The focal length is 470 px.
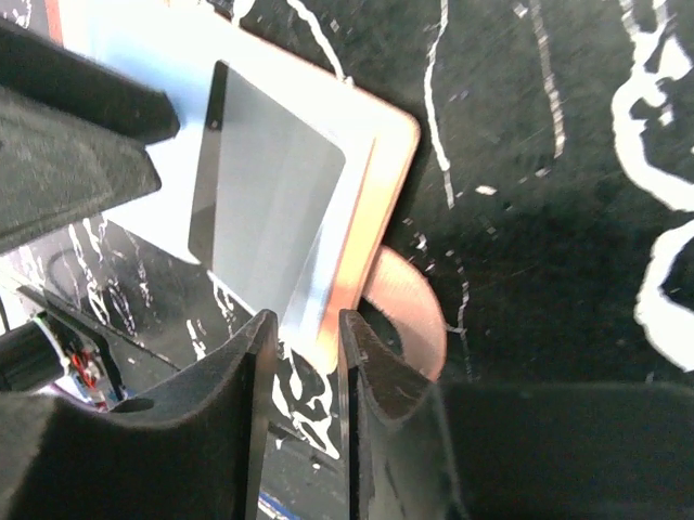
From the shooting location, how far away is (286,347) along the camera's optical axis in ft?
0.665

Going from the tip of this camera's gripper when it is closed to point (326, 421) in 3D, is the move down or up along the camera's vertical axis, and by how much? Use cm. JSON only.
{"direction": "down", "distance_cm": 5.3}

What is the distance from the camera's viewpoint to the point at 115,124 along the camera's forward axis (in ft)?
0.507

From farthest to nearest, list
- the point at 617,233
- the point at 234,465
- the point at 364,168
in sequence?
the point at 364,168 → the point at 617,233 → the point at 234,465

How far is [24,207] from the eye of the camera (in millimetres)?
113

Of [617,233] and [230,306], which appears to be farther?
[230,306]

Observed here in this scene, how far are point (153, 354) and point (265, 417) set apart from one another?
227 mm

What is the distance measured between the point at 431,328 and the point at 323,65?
83 mm

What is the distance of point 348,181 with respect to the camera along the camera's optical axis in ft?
0.447

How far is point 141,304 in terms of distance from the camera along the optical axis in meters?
0.290

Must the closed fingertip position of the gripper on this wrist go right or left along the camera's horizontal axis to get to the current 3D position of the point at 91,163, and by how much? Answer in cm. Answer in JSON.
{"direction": "left", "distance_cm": 4.9}

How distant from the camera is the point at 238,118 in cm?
15.3

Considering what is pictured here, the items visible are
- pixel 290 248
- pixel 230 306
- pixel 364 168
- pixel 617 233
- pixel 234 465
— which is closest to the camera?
pixel 234 465

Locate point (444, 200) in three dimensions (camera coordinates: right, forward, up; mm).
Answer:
(25, 125, 16)

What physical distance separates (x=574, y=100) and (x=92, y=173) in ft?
0.364

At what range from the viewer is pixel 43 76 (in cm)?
14.3

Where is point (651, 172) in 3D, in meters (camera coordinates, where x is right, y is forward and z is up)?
(0.060, 0.094, 0.017)

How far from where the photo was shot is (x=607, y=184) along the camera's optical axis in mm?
100

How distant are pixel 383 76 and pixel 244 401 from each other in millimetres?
86

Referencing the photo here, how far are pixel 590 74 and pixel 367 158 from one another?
0.185ft

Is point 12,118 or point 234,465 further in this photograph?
point 12,118

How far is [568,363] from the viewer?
0.122 metres

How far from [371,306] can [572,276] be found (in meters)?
0.063

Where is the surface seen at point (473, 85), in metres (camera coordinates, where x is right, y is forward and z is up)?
(0.029, 0.109, 0.040)

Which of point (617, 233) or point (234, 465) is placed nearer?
point (234, 465)

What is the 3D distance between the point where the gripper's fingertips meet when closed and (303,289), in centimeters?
1.8

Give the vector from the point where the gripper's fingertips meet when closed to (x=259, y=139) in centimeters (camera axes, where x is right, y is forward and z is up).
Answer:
(-1.5, 0.2, 5.8)
